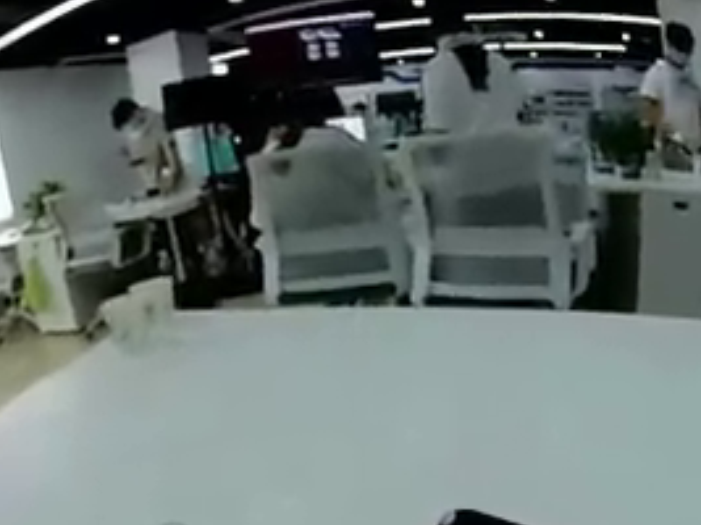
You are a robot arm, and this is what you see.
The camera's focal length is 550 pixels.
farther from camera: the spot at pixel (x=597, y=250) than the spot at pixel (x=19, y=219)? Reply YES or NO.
NO
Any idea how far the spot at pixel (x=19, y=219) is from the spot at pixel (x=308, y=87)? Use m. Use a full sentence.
The segment joining the spot at pixel (x=19, y=219) and the spot at pixel (x=308, y=87) has a length of 3.75 meters.
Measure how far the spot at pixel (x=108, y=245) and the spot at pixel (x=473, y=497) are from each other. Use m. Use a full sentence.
Measured in 3D, the distance from the spot at pixel (x=108, y=245) to the spot at pixel (x=473, y=497) is 3.36 meters.
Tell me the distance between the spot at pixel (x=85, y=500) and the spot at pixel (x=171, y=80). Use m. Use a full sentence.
The straight-line distance between the spot at pixel (x=85, y=500) and the spot at pixel (x=171, y=80) is 5.94 meters.
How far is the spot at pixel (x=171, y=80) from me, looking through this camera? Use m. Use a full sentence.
The spot at pixel (x=171, y=80) sits 5.67 meters from the camera.
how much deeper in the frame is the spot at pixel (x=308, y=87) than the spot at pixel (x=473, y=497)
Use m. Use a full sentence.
From the viewpoint, the spot at pixel (x=308, y=87) is farther than the spot at pixel (x=473, y=497) by approximately 2.17 meters.
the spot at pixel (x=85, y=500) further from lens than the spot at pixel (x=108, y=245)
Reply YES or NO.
NO
